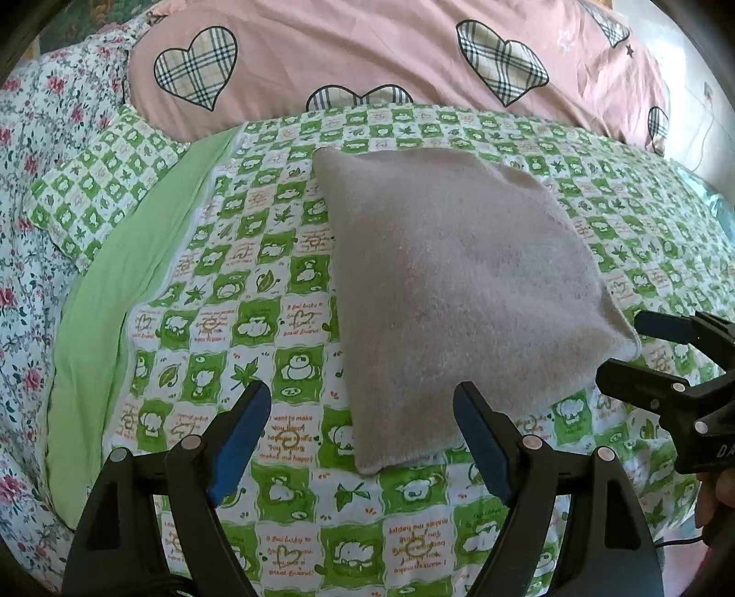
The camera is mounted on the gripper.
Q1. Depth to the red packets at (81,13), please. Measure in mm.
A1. Not in view.

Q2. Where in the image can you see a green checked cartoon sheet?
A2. (257,322)

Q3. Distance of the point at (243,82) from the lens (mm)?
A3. ~382 mm.

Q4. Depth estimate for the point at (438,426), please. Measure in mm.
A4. ~141 mm.

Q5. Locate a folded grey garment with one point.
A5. (460,285)

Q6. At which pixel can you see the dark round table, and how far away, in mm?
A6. Not in the image.

